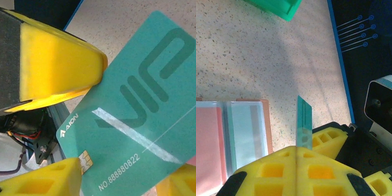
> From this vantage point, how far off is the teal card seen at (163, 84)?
0.074 m.
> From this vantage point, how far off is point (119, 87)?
0.086 m.
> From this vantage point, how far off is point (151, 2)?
0.313 m.
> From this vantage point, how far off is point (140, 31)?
0.082 m.
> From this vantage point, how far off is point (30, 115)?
0.416 m.
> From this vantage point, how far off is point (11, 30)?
0.086 m.
